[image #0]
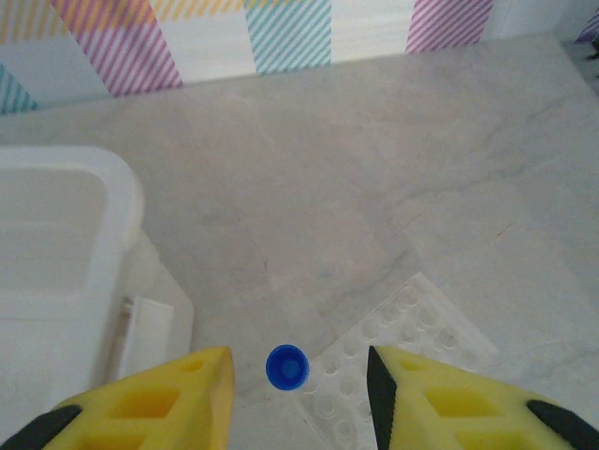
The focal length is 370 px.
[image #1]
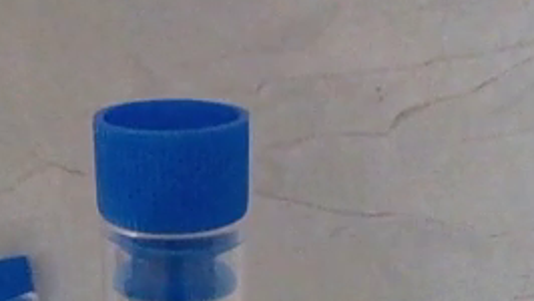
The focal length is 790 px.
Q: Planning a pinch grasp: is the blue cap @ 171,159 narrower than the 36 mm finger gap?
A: Yes
